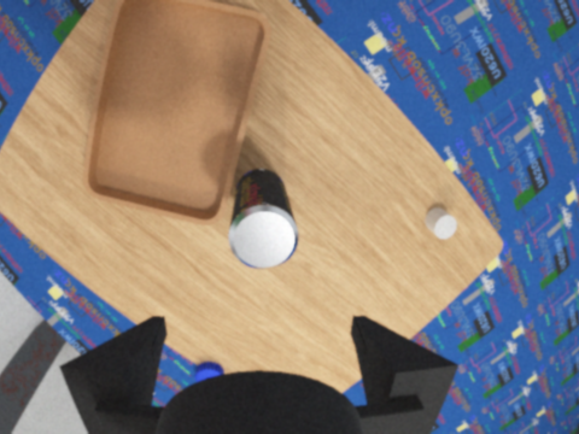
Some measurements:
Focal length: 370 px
### Between the gear at (208, 370) and the can at (262, 221), how far is it, in centimeters? Leave out the unit.
29.1

### Tell me the distance from the viewpoint to the can at (262, 221). (in centimeters) Leave out the unit.
27.1

### At what distance from the camera does the spot at (4, 424) appear, in centimeters? Leave out the unit.
91.4

### which is nearer, the spot at (341, 40) or the gear at (208, 370)
spot at (341, 40)

